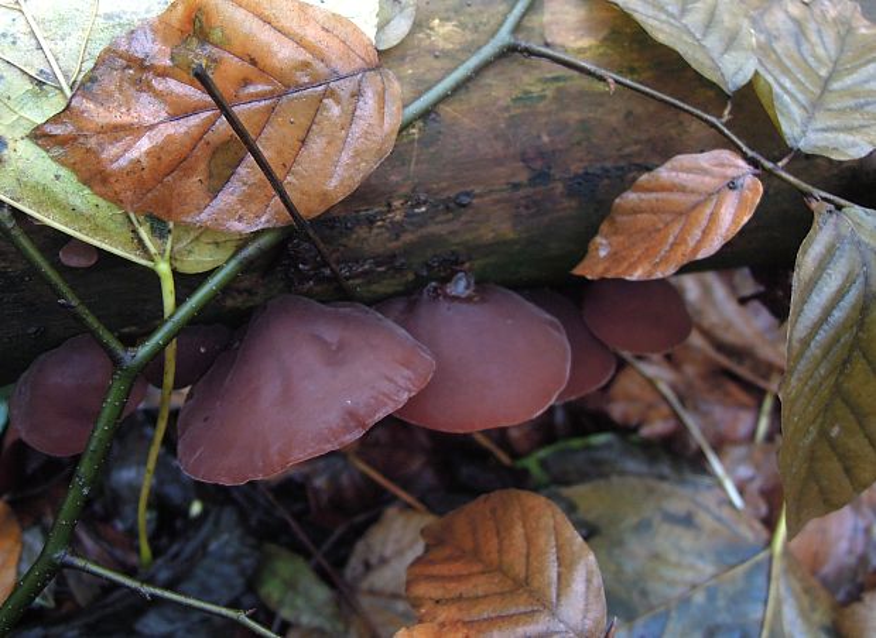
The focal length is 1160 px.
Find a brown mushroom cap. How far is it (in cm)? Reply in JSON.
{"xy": [297, 388], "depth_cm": 23.1}
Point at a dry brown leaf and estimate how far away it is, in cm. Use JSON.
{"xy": [509, 570], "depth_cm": 25.0}
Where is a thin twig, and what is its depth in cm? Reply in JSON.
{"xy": [680, 106], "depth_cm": 24.4}
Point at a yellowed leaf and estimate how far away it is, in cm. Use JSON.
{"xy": [674, 218], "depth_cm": 23.8}
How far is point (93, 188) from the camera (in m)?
0.22
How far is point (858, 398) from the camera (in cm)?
22.5
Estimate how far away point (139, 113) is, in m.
0.22
